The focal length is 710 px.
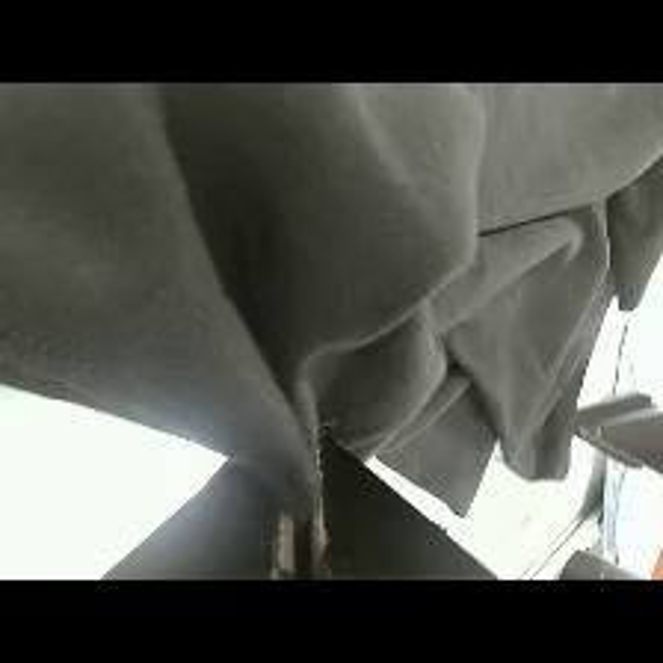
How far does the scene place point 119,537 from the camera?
219mm

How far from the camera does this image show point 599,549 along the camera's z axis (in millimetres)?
715

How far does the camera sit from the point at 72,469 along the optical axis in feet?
0.658

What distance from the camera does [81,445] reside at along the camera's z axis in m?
0.200

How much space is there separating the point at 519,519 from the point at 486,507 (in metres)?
0.079

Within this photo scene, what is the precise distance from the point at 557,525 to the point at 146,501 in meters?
0.491

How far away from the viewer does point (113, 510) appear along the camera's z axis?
215 millimetres

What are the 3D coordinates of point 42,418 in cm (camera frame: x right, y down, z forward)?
(-7.0, 2.0, 18.7)

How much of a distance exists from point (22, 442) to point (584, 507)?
1.988ft

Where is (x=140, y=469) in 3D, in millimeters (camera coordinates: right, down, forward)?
(-52, 39, 219)

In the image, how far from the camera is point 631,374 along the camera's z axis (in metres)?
0.670

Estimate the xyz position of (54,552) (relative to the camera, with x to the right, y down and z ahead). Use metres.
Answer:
(-0.073, 0.060, 0.203)

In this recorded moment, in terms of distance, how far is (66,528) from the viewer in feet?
0.670

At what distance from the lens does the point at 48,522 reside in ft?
0.653

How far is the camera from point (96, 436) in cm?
20.3
